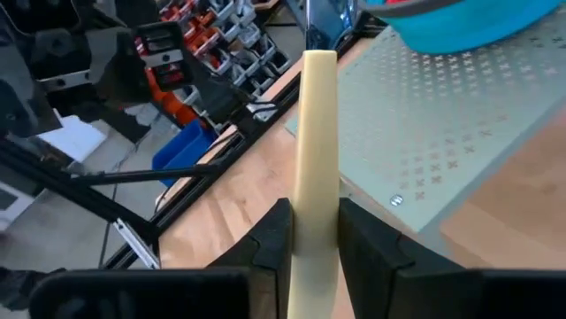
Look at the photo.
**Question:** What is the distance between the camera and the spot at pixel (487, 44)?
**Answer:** 24.9 cm

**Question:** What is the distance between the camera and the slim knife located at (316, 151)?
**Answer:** 10.4 cm

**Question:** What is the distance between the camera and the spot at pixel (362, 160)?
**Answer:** 25.7 cm

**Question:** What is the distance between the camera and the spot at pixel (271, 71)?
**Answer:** 234.6 cm

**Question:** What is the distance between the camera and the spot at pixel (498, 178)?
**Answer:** 32.8 cm

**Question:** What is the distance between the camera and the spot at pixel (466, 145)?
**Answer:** 20.5 cm

